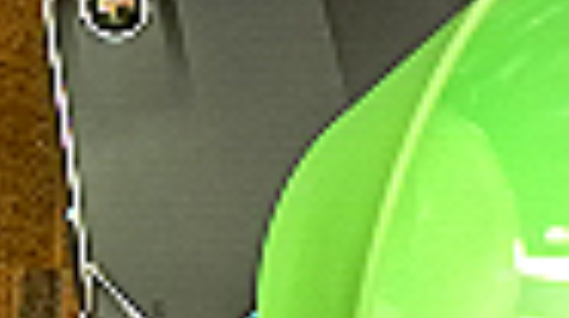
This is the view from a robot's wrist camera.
The bright green bowl seen at (547, 174) lies at roughly 19.2cm from the camera.
Pixel (565, 259) and pixel (370, 100) differ in depth, and the closer of them is pixel (370, 100).
From the viewpoint of this photo, pixel (260, 131) is 44.7cm away.
Between pixel (235, 76) and pixel (437, 70), the more distant from the lens is pixel (235, 76).
In camera coordinates, pixel (229, 180) has a depth of 43.8cm.
Pixel (3, 174) appears at a camera distance of 64.8cm.
Pixel (260, 131) and pixel (437, 70) sit about 33.9cm from each other.
Measured point to point, pixel (370, 100) and the bright green bowl seen at (547, 174) are 7.8cm apart.
